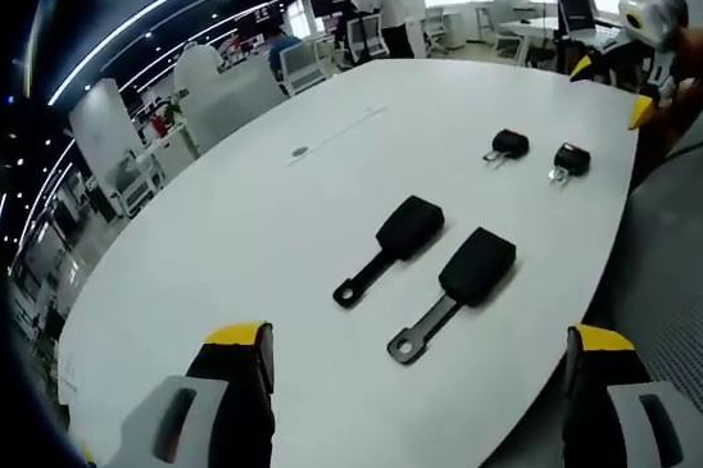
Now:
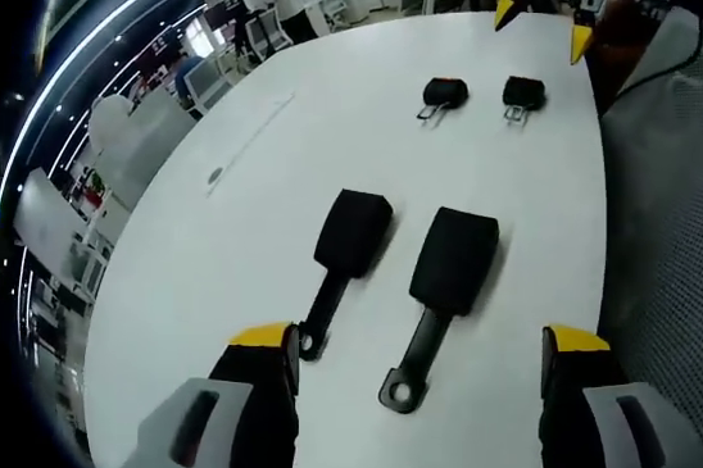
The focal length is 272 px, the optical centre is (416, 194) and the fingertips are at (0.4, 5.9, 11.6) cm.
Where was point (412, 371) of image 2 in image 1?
[419, 334]
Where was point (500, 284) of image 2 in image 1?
[505, 292]
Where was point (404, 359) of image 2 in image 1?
[417, 324]
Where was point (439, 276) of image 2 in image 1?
[462, 273]
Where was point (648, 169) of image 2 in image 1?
[652, 245]
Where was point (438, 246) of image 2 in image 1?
[468, 253]
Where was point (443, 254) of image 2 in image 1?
[470, 259]
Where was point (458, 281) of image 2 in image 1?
[474, 281]
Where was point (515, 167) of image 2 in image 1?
[545, 215]
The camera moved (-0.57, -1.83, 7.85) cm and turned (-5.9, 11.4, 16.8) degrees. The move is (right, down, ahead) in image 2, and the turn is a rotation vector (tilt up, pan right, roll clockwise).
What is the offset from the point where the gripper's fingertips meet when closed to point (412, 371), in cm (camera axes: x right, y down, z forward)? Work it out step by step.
In image 1: (419, 334)
Lens distortion: too large to triangulate
Estimated depth ≈ 16.3 cm
Right of the camera ≈ -0.3 cm
Down from the camera ≈ 12.5 cm
From the fingertips = (right, down, depth) - fingertips = (-0.3, 12.5, 16.3) - (0.4, 5.9, 11.6) = (-0.7, 6.6, 4.7) cm
Between the fingers? no
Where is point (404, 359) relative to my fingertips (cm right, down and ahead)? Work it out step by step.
In image 1: (417, 324)
Lens distortion: too large to triangulate
Estimated depth ≈ 17.0 cm
Right of the camera ≈ -0.8 cm
Down from the camera ≈ 11.9 cm
From the fingertips = (right, down, depth) - fingertips = (-0.8, 11.9, 17.0) - (0.4, 5.9, 11.6) = (-1.2, 6.0, 5.4) cm
Between the fingers? no
